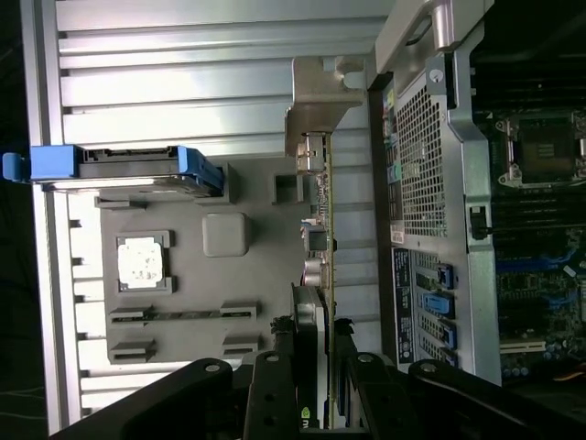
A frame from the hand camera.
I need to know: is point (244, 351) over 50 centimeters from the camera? no
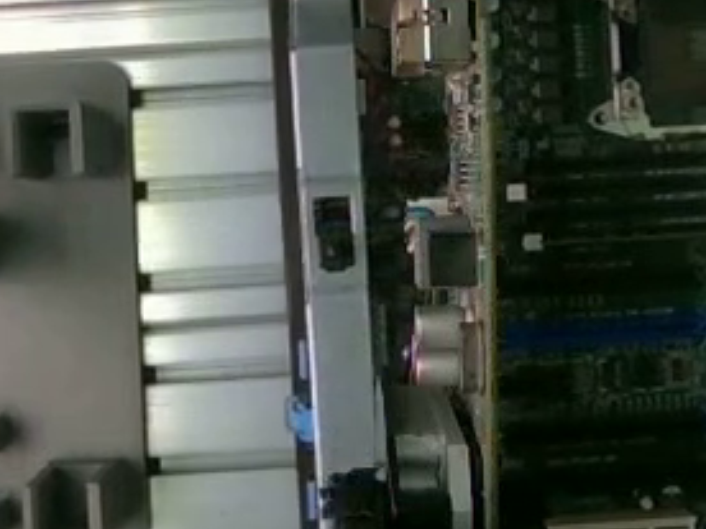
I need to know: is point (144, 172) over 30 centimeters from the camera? yes
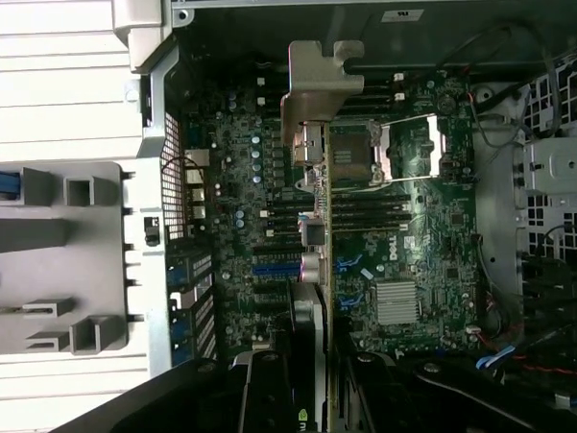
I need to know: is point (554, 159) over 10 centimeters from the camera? yes
